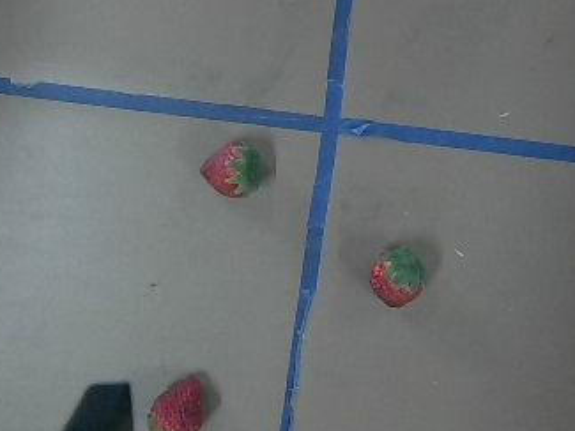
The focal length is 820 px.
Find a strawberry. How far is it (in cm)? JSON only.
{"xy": [397, 276], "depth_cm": 46.6}
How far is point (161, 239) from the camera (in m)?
0.492
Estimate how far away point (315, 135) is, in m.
0.488
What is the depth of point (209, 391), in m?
0.501
